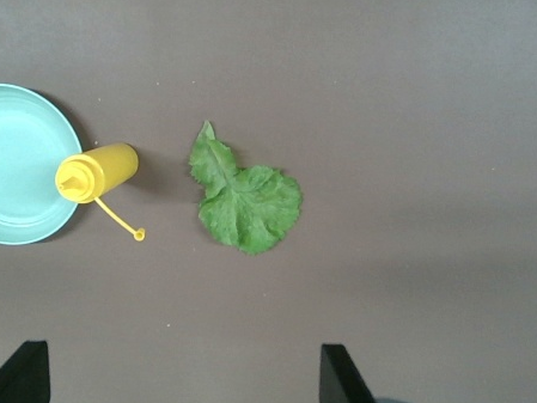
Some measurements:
**If we only count the gripper's forward direction, how far is the lettuce leaf from the fingertips?**
40 cm.

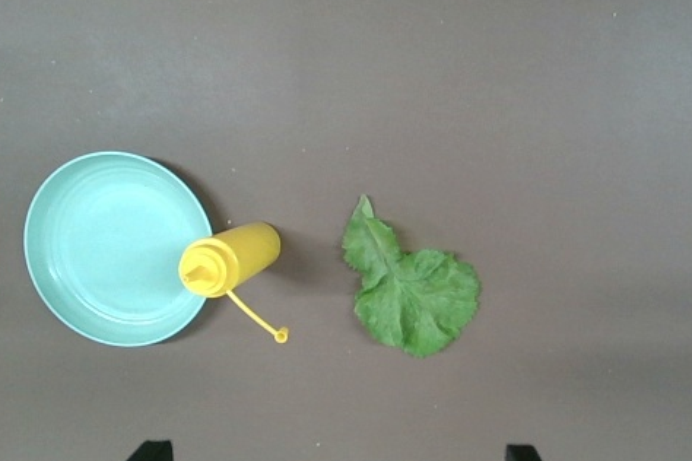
**If we only count the gripper's forward direction, how far is the yellow bottle from the fingertips?**
28 cm.

